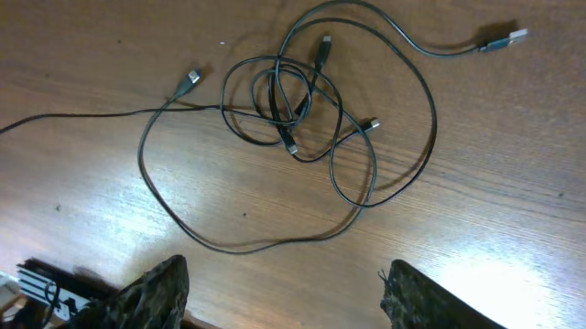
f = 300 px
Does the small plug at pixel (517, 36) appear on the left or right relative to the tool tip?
right
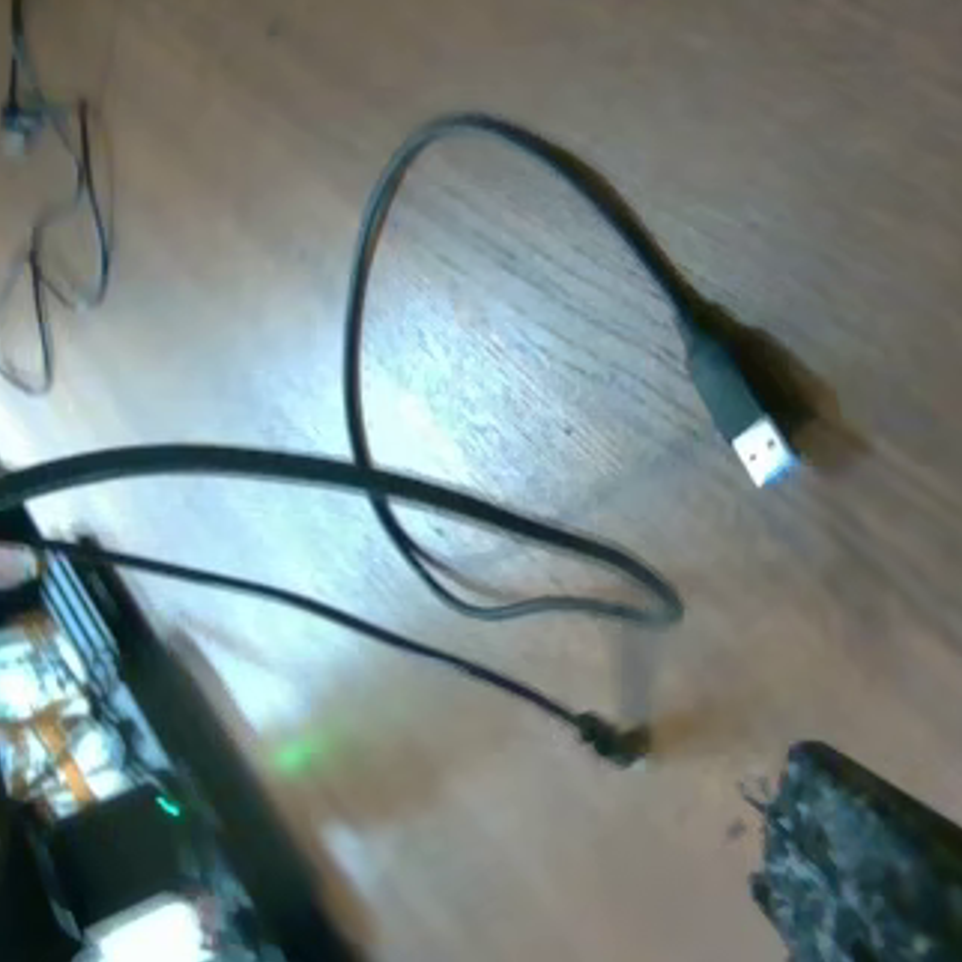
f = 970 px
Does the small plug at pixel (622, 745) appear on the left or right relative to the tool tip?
right
